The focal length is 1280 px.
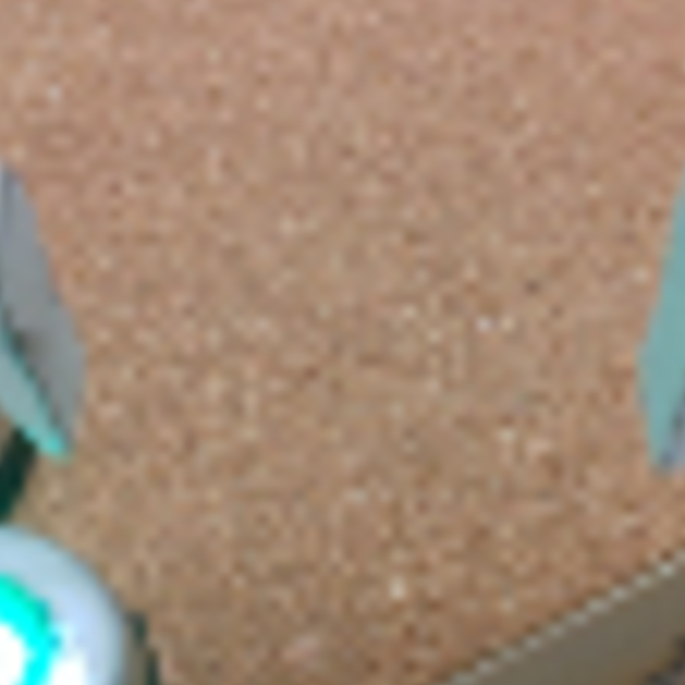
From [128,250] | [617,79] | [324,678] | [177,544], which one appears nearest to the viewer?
[324,678]

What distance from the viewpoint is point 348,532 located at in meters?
0.29

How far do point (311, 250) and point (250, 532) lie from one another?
0.09 meters

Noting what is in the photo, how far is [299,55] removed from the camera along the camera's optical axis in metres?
0.39

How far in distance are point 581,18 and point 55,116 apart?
0.526 ft

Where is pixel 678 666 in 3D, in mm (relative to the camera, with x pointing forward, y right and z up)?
(341, 91, -88)

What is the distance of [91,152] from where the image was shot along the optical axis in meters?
0.37

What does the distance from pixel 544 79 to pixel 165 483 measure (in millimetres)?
168

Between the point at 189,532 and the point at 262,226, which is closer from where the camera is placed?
the point at 189,532

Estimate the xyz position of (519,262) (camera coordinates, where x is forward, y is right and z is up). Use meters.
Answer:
(0.339, 0.047, 0.021)

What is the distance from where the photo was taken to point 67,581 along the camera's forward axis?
0.25 metres

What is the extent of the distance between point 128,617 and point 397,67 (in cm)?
19.9

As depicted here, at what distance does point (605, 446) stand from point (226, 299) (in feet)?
0.35

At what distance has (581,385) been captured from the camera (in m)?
0.31

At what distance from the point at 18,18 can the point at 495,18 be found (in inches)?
5.82

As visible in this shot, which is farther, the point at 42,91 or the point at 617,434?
the point at 42,91

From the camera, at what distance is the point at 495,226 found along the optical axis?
34.8 centimetres

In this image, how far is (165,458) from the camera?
1.017ft

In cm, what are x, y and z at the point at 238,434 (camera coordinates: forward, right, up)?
(31.2, -2.5, -2.2)

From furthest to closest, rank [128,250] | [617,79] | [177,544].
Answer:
[617,79]
[128,250]
[177,544]

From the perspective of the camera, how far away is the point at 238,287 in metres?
0.34

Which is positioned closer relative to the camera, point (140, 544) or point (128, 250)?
point (140, 544)

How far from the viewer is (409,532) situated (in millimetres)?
293
